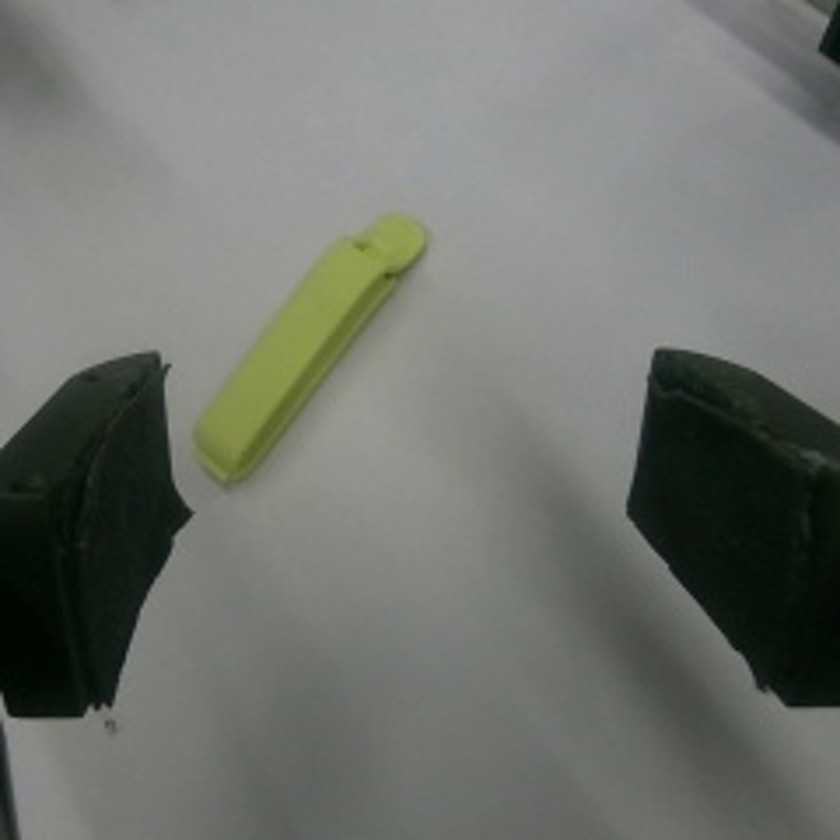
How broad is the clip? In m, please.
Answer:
0.015
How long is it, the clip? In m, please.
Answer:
0.069
